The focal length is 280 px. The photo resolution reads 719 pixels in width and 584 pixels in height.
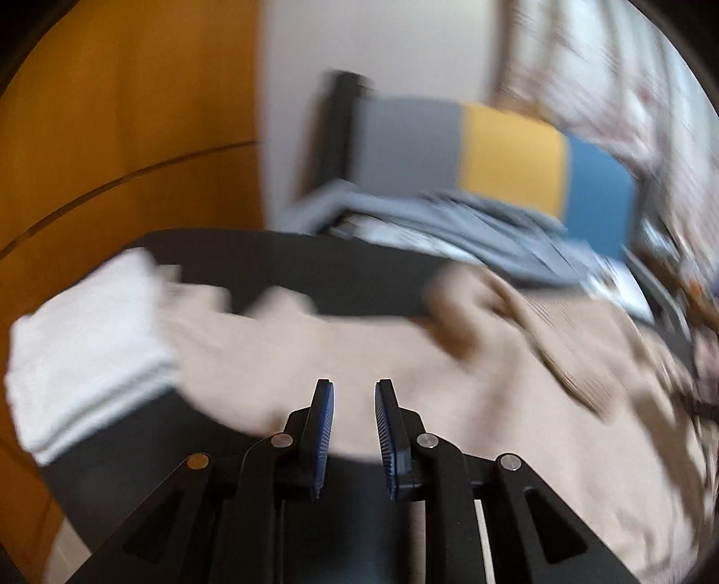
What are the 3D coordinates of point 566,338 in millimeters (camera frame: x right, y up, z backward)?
(228, -25, -231)

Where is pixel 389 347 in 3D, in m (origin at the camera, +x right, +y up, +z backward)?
(0.032, -0.030, -0.249)

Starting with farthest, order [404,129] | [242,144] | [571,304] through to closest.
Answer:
[242,144], [404,129], [571,304]

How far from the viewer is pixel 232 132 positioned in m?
0.879

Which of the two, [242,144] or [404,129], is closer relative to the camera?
[404,129]

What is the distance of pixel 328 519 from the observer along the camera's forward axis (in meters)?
0.137

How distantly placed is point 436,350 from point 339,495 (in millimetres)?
149

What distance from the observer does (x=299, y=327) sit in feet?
0.858

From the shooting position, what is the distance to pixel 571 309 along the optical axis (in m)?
0.256

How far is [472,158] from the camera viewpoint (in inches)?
29.34

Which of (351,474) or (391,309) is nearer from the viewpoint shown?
(351,474)

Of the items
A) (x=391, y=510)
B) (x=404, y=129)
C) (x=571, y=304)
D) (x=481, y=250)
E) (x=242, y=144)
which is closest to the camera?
(x=391, y=510)

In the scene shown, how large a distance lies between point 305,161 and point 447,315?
119.2 centimetres

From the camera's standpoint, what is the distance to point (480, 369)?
0.211 meters

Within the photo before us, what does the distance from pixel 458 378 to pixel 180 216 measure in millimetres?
958

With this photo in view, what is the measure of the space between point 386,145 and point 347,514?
3.202 ft

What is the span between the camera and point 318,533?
12.8cm

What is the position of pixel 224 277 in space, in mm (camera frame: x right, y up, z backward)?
(-180, 52, -354)

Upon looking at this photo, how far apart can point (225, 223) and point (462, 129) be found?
0.989 meters

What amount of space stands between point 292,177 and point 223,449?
4.274ft

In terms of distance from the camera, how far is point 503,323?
226 mm

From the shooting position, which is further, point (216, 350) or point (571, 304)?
point (571, 304)

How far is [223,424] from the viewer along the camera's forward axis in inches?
7.30
